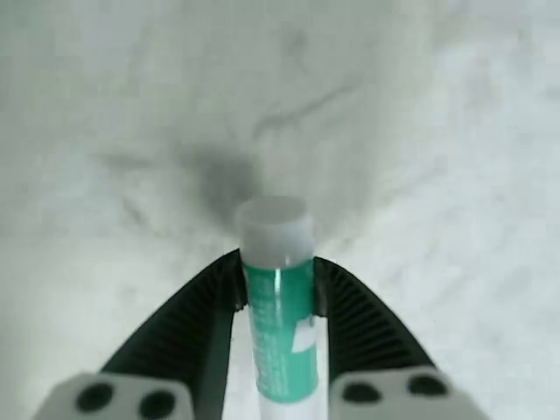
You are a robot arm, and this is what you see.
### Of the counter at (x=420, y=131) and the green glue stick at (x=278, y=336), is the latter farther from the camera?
no

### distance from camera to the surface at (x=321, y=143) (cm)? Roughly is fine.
15 cm

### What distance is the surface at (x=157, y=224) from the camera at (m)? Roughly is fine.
0.15 m

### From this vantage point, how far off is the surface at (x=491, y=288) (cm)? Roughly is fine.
18 cm

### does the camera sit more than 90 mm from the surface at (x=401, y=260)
yes

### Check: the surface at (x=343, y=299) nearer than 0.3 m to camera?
yes

